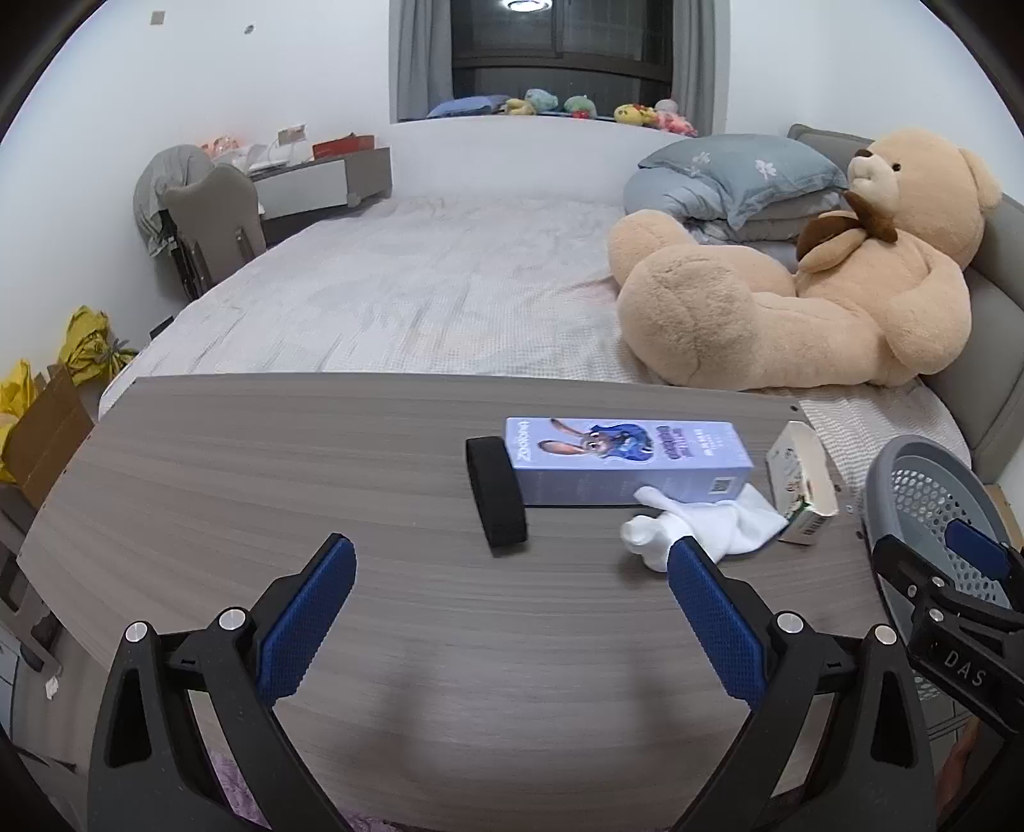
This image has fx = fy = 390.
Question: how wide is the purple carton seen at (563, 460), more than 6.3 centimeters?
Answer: No

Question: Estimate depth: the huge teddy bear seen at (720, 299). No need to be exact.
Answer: 36 centimeters

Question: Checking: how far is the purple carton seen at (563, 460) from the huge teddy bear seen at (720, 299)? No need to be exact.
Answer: 29 centimeters

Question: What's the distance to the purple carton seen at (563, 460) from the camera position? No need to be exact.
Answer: 21 centimeters

